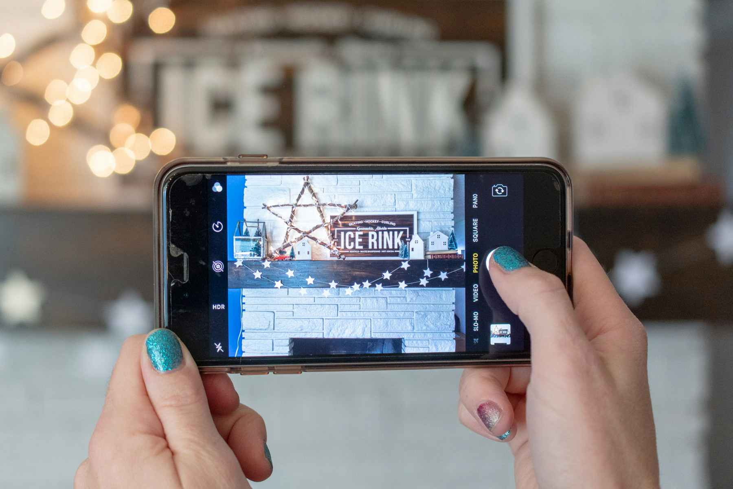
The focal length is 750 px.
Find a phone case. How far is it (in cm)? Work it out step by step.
Pixel: (329, 166)
Endpoints: (156, 242), (569, 254)
Size in the image = sqrt((569 - 156)^2 + (254 - 242)^2) = 413 px
Actual size: about 14.0 cm
Depth = focal length * actual size / size in the image = 750 * 14.0 / 413 = 25.4 cm
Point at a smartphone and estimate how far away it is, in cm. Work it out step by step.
Pixel: (351, 257)
Endpoints: (157, 269), (571, 243)
Size in the image = sqrt((571 - 157)^2 + (269 - 243)^2) = 415 px
Actual size: about 14.3 cm
Depth = focal length * actual size / size in the image = 750 * 14.3 / 415 = 25.8 cm
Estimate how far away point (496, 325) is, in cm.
25.8
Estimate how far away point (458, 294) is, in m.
0.258
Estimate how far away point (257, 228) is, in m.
0.256
